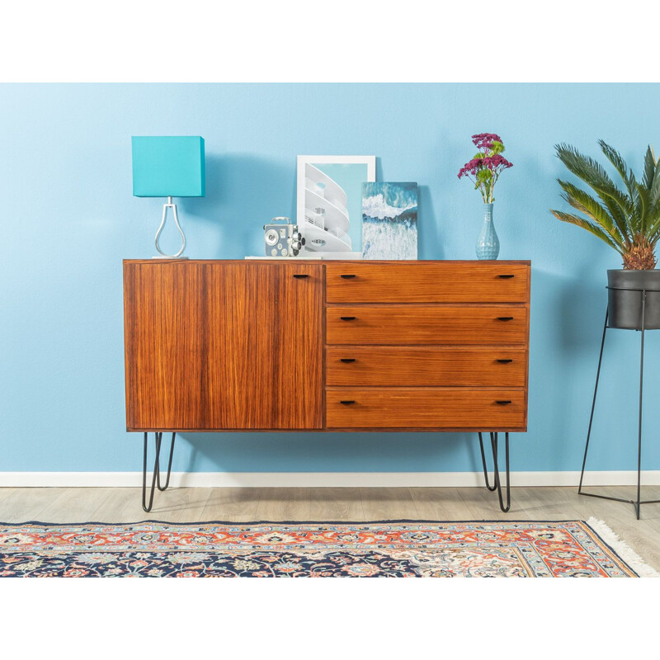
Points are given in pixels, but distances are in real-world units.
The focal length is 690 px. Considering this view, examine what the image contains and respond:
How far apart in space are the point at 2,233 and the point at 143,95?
917mm

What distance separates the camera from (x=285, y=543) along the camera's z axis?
8.39 feet

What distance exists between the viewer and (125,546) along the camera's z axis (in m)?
2.53

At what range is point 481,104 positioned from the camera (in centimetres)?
317

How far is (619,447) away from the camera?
3.30 m

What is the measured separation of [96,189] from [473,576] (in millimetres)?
2309

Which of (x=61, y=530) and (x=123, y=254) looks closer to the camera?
(x=61, y=530)

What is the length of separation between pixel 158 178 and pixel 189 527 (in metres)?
1.45

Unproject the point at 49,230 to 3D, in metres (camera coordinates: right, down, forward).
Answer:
(-1.29, -0.46, 3.19)

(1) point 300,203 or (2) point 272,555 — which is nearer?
(2) point 272,555

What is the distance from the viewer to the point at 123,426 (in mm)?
3262

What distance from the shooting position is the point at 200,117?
10.4 ft

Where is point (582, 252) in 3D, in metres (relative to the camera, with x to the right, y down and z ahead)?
(1.18, -0.36, 3.24)

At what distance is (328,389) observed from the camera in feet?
9.27

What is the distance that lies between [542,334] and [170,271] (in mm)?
1728

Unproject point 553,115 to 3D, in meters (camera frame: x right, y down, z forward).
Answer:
(1.03, -0.99, 3.18)

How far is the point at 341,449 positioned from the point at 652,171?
6.03 feet

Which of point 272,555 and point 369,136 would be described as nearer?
point 272,555

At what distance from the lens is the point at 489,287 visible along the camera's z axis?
109 inches

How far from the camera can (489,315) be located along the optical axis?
9.14 feet

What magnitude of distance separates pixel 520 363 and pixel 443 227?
78cm
